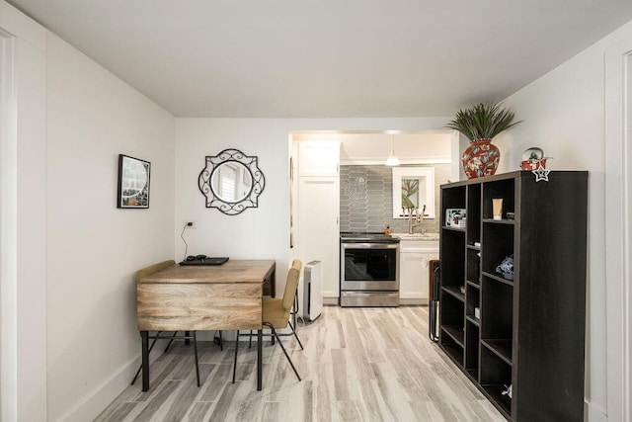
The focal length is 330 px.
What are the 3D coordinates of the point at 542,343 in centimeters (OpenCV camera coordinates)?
(142, 83, 204)

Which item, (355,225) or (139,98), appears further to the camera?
(355,225)

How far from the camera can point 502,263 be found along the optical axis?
7.89 feet

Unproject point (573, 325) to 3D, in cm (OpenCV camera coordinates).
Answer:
(161, 72, 204)

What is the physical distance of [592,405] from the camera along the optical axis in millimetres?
2016

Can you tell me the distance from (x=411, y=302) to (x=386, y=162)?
2060mm

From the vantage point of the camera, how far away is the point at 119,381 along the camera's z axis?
2.51m

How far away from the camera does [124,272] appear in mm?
2600

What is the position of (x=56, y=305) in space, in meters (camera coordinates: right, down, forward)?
(-1.51, 0.55, 1.91)

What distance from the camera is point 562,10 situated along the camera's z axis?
1.62m

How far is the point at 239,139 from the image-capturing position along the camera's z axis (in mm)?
3576

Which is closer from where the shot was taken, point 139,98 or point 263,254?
point 139,98

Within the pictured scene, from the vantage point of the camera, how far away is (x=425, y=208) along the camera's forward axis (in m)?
5.16

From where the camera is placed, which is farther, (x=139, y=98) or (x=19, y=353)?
(x=139, y=98)

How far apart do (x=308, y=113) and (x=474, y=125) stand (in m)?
1.57

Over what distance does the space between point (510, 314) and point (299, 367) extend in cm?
178

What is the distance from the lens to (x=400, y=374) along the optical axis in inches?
109

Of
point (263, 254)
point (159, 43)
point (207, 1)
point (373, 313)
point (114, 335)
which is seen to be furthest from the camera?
point (373, 313)

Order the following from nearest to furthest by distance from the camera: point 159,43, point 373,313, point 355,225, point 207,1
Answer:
point 207,1, point 159,43, point 373,313, point 355,225

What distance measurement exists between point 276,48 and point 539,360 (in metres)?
2.52

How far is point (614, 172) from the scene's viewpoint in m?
1.86

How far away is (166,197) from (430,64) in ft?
8.90

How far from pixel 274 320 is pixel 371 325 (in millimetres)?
1654
